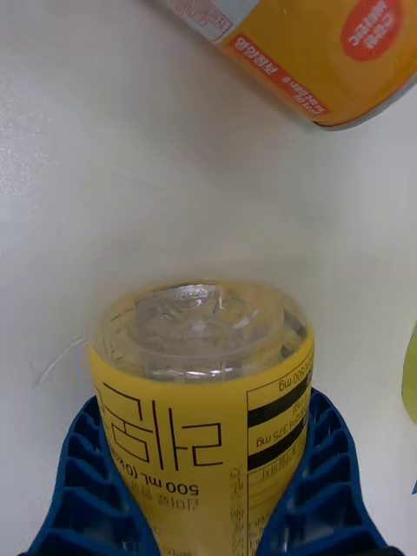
camera range to the surface at (31, 142) (m): 0.102
camera range to the orange can near (321, 53) (m): 0.083
camera range to the surface at (332, 108) (m): 0.097
camera range to the surface at (314, 66) (m): 0.086
camera range to the surface at (387, 467) (m): 0.235
